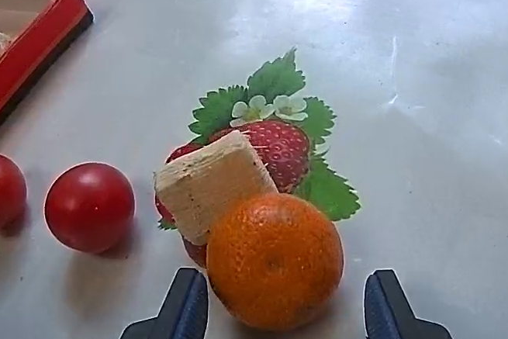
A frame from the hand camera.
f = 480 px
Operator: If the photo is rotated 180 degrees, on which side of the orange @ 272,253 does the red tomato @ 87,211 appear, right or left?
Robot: Right.
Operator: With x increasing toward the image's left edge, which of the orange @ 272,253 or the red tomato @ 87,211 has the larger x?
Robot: The red tomato.
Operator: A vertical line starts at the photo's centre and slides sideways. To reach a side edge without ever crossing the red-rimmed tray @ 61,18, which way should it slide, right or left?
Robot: Right.
